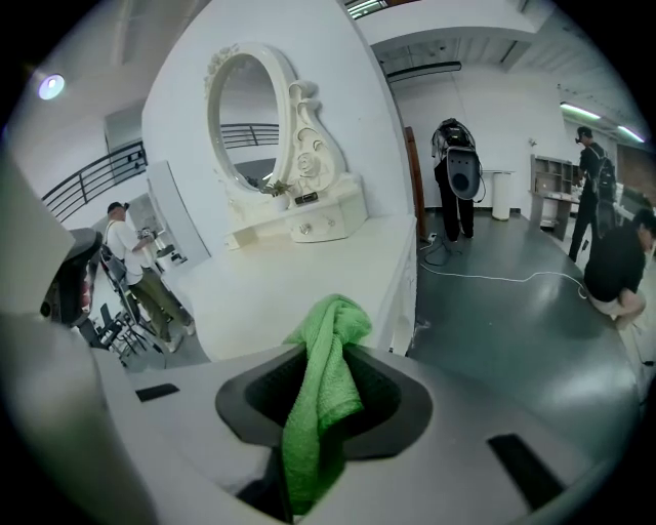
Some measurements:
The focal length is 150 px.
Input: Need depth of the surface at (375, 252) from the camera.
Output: 24.6 centimetres
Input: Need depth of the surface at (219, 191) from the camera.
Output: 70.8 centimetres
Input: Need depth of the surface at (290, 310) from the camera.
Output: 18.5 centimetres
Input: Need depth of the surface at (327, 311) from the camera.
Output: 10.6 centimetres
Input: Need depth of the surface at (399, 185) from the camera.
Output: 33.9 centimetres
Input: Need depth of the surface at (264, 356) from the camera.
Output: 7.9 centimetres
